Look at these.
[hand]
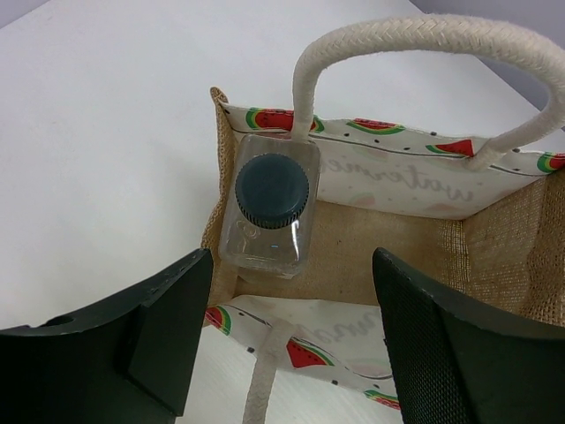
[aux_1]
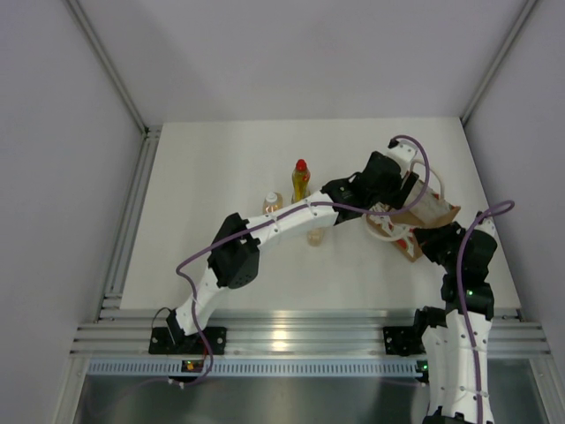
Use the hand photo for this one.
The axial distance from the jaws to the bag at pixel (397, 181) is 104 mm.
